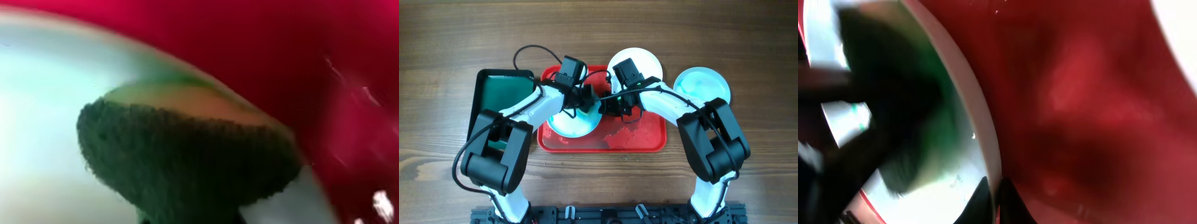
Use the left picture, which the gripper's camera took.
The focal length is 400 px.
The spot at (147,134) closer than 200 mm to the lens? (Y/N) Y
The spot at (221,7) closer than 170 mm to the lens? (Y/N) Y
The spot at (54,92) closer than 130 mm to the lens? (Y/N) Y
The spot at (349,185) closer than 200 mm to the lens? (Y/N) Y
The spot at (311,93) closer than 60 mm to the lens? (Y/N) N
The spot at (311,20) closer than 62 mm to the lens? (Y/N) N
